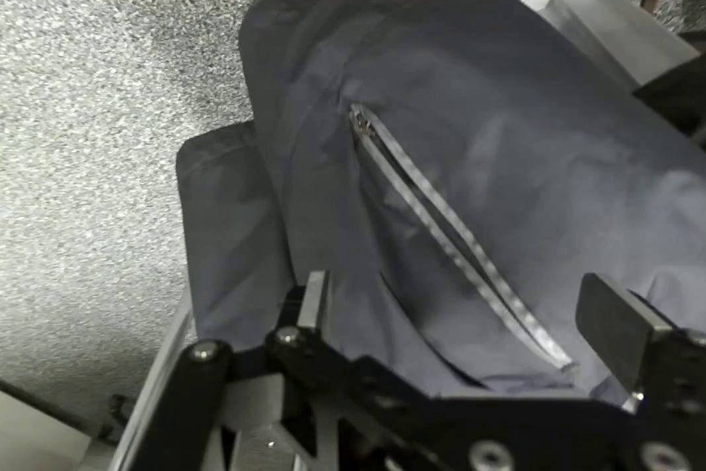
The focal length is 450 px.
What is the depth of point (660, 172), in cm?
21.3
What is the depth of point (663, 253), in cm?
21.4
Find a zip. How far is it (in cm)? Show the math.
Pixel: (380, 144)
Endpoints: (351, 106), (556, 368)
Span in pixels = √((556 − 351)² + (368 − 106)²) = 333 px
Physical span ≈ 18.5 cm
Depth = focal length × physical span ÷ span in pixels = 450 × 18.5 ÷ 333 = 25.0 cm
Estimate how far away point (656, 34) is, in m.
0.394
